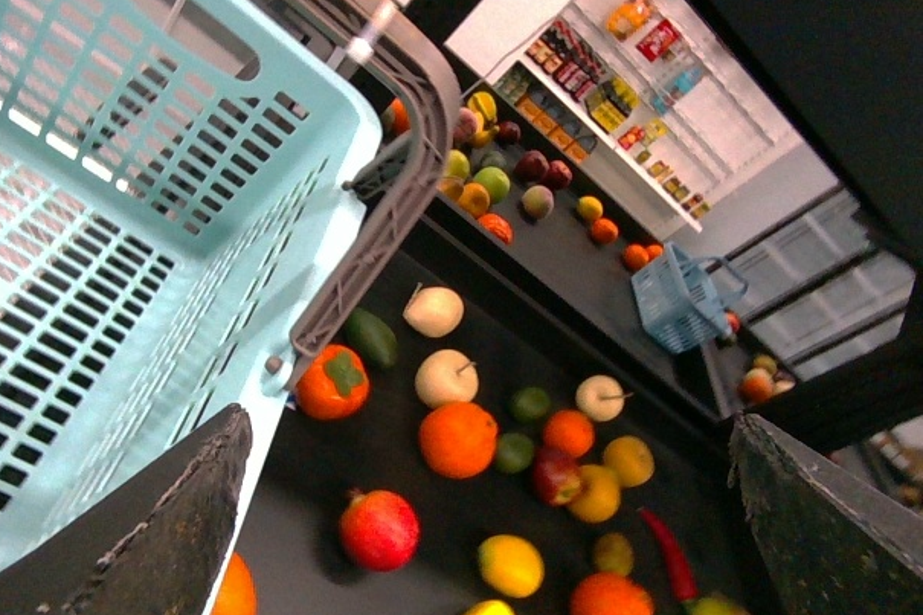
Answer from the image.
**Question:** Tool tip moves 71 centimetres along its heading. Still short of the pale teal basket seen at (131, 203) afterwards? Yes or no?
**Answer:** No

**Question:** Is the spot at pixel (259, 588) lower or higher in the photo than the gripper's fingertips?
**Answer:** The spot at pixel (259, 588) is lower in the photo.

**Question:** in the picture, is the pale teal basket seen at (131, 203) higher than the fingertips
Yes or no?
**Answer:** Yes.

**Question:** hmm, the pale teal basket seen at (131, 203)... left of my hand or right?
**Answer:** To bring the tool in line with the pale teal basket seen at (131, 203), nudge it left.

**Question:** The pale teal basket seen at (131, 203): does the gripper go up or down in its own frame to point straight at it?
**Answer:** In gripper coordinates, the vertical direction toward the pale teal basket seen at (131, 203) is down.

